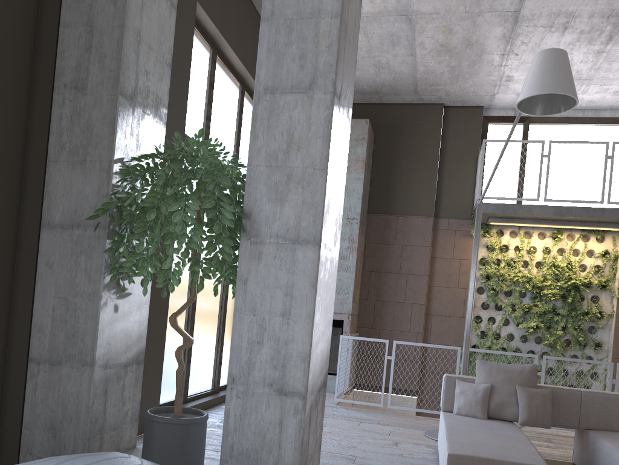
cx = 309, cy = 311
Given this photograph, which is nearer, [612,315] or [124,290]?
[124,290]

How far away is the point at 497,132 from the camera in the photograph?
9.26m

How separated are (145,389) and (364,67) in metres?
6.01

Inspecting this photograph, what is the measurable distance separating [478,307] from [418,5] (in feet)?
16.0

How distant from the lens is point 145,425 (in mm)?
2826

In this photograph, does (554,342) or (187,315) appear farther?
(554,342)

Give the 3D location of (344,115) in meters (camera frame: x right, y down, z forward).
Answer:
(0.18, -1.03, 2.78)

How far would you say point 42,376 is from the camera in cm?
283

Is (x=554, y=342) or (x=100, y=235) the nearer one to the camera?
(x=100, y=235)

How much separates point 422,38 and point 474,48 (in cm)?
75

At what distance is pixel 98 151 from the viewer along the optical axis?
2.79 meters

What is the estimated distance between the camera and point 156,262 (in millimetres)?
2593

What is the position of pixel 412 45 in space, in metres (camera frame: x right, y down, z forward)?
(1.44, -3.72, 7.41)

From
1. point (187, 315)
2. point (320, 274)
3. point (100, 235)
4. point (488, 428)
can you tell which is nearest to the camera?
point (320, 274)

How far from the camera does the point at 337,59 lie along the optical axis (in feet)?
8.25

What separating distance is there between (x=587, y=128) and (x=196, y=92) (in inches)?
265

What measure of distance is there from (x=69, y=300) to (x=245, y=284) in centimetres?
98

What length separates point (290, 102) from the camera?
8.39 ft

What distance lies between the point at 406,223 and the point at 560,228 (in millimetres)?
2561

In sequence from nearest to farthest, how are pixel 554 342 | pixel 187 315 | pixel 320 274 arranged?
pixel 320 274 < pixel 187 315 < pixel 554 342

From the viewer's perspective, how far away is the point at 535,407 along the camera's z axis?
474 cm

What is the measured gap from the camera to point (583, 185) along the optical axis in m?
8.94

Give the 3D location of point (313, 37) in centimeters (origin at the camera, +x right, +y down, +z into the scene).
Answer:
(2, -132, 254)
